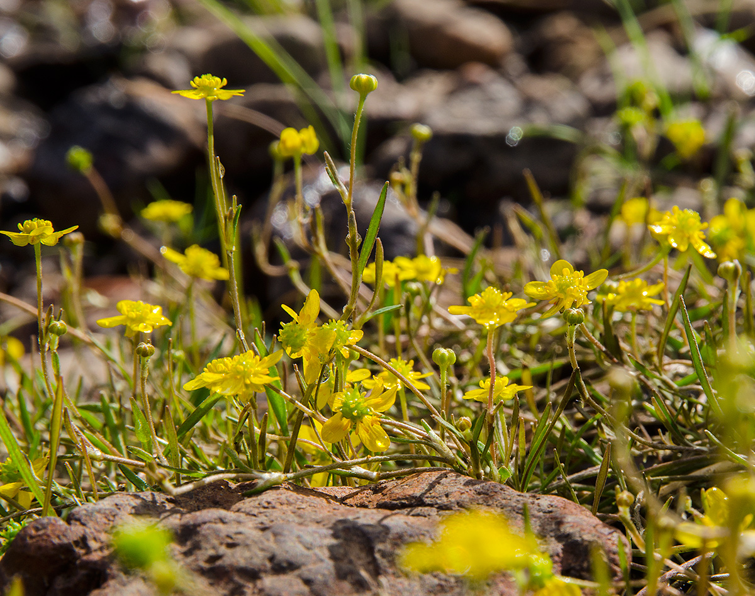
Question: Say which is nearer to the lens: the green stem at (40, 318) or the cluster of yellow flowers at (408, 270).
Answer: Looking at the green stem at (40, 318) and the cluster of yellow flowers at (408, 270), the camera sits closer to the green stem.

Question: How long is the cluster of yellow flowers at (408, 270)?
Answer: Measured end to end, the cluster of yellow flowers at (408, 270) is approximately 1.4 cm.

